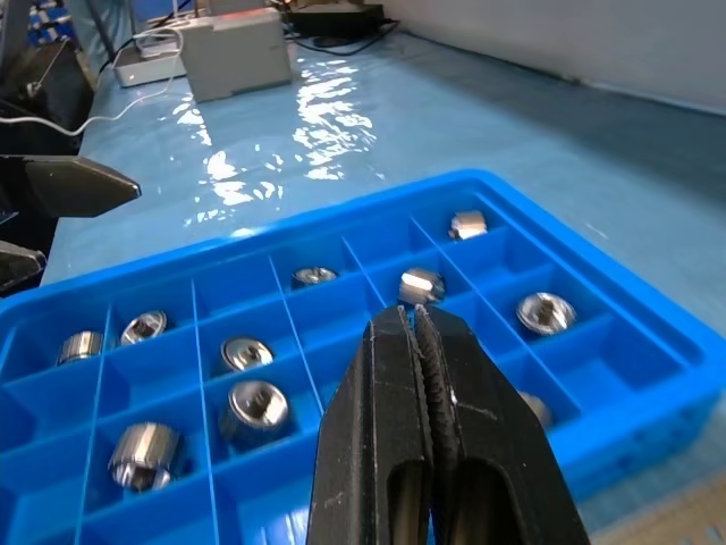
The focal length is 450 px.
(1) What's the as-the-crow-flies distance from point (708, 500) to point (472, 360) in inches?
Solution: 7.6
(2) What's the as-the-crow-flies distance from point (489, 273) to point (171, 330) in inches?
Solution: 8.3
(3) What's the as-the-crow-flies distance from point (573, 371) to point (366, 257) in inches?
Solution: 6.3
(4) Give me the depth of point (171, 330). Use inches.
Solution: 10.6
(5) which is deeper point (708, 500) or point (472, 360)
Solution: point (708, 500)
